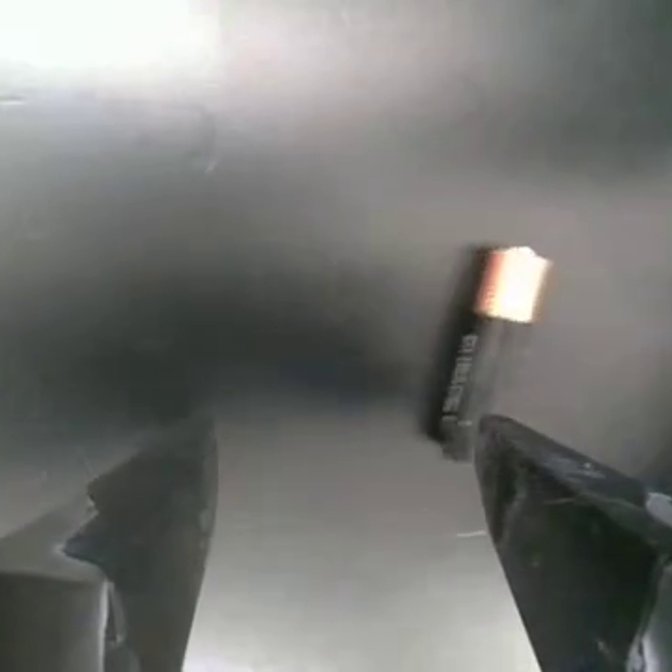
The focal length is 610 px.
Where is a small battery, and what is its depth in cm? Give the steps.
Position in the image: (499, 318)
Edge pixels: (450, 458), (524, 246)
Size in the image = sqrt((524 - 450)^2 + (458 - 246)^2) = 225 px
Physical size: about 4.8 cm
Distance from the camera = focal length * physical size / size in the image = 610 * 4.8 / 225 = 13.0 cm
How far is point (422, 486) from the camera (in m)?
0.137
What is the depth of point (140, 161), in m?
0.110
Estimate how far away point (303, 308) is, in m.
0.122
